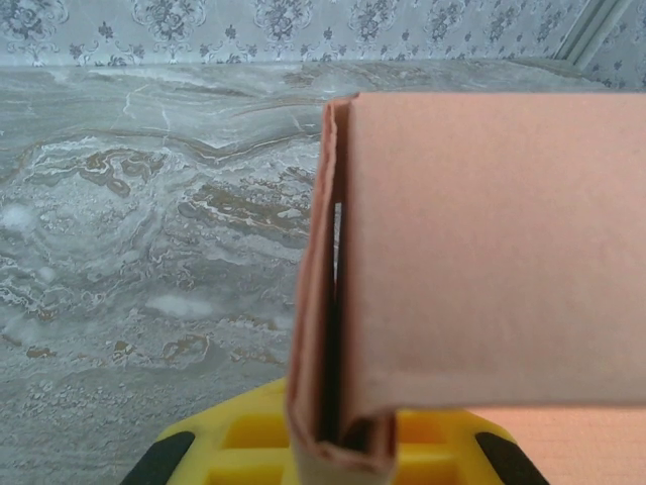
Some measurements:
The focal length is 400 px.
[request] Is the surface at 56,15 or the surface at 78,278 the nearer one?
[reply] the surface at 78,278
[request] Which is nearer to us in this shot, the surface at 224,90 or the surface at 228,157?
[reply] the surface at 228,157
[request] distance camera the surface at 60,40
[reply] ~344 millimetres
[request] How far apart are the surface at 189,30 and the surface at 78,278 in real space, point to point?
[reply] ~289 millimetres
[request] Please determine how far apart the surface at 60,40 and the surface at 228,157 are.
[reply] ~201 millimetres
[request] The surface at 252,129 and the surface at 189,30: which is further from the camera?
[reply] the surface at 189,30
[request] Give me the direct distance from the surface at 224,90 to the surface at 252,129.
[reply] ~63 millimetres
